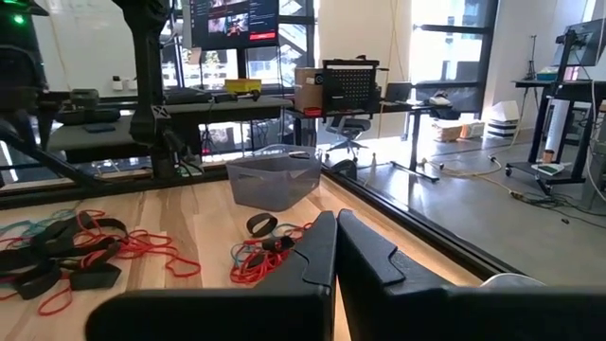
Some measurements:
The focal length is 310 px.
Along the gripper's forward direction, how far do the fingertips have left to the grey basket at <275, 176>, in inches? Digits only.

16.3

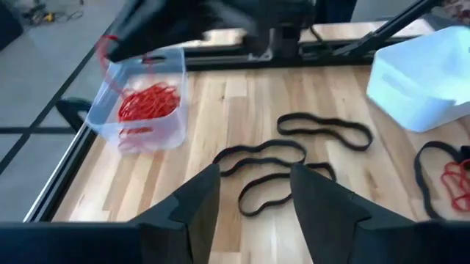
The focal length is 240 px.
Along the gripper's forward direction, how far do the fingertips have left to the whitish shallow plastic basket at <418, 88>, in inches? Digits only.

9.5

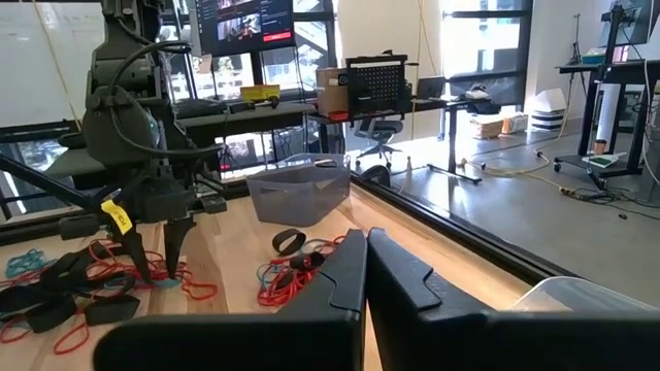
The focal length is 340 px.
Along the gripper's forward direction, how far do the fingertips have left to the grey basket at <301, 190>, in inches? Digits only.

16.3

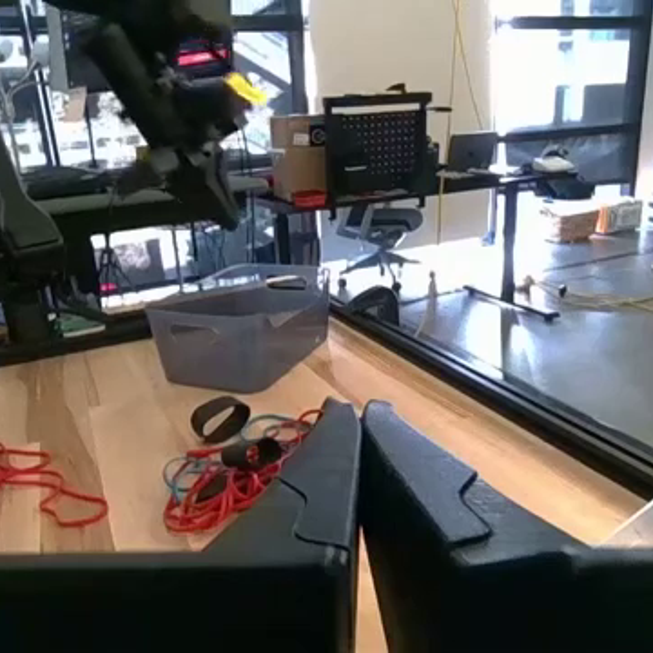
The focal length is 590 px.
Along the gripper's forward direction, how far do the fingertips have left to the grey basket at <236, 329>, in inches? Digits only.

16.4

